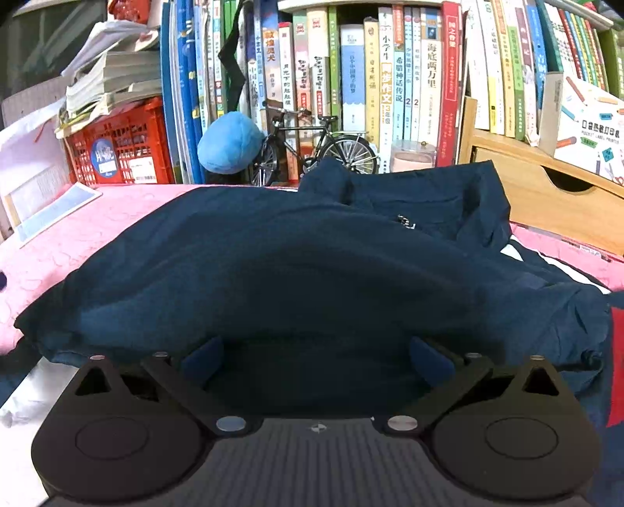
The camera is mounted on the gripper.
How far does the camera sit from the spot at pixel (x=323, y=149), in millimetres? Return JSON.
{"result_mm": 315}
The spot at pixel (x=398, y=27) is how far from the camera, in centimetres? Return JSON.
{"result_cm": 21.6}
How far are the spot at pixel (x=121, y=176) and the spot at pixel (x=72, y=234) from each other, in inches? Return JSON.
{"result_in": 5.9}
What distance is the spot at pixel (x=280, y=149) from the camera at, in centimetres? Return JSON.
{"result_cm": 32.3}
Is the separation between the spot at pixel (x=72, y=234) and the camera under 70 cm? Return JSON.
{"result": true}
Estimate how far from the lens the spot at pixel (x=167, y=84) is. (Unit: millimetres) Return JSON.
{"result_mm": 278}
